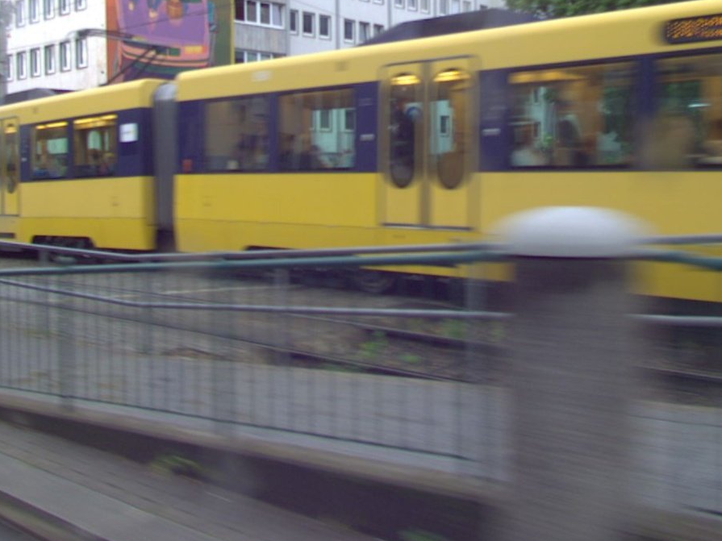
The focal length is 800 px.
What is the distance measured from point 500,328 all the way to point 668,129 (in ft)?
10.7

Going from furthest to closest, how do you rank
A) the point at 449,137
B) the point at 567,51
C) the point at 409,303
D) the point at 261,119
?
the point at 261,119 → the point at 409,303 → the point at 449,137 → the point at 567,51

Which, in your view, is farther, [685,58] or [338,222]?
[338,222]

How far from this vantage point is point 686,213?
326 inches

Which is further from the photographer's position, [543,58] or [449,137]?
[449,137]

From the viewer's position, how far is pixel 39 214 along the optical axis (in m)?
16.2

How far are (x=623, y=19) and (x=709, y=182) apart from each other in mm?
1888

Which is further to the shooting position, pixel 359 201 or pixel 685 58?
pixel 359 201

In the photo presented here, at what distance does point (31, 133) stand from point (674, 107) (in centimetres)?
1291

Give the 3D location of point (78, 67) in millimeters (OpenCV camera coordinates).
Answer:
(-13942, -9729, 38355)

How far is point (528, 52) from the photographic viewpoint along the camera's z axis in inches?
362

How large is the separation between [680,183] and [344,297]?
5.15 meters

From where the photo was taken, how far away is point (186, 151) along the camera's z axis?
13506 millimetres

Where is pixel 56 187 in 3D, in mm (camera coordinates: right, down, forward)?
(-6445, -1699, 16607)

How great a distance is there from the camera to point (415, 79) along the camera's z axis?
1018 cm

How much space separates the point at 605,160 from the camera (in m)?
10.7

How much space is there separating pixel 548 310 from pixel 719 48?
332cm

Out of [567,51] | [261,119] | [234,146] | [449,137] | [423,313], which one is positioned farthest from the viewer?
[261,119]

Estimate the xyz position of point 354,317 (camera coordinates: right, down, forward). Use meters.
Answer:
(-0.09, 0.59, 10.63)

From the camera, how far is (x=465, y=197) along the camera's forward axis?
9.95 m

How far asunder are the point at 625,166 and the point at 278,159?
5.37 metres

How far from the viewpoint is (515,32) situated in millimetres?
9685

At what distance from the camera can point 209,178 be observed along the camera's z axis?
12.8 meters
